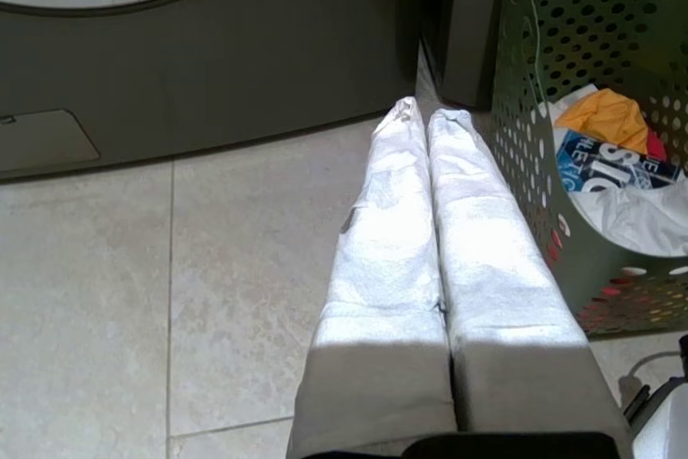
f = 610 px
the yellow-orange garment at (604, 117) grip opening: 0.099 m
